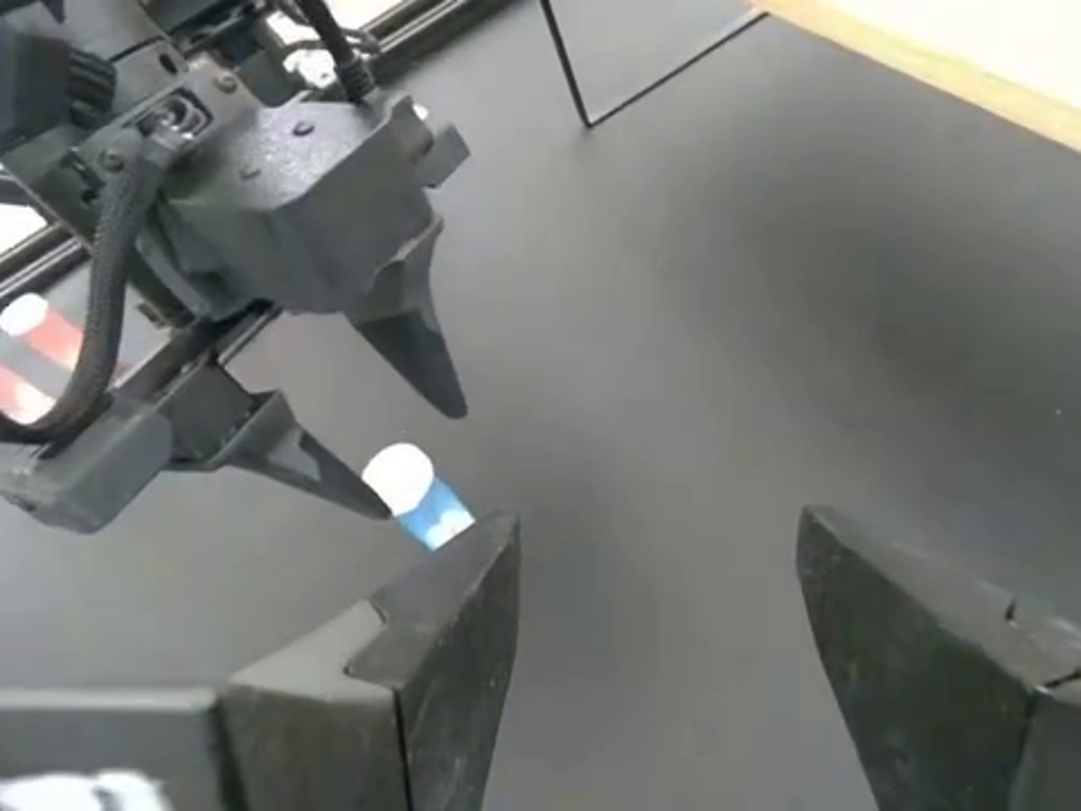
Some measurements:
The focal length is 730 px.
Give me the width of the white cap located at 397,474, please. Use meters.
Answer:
0.023 m
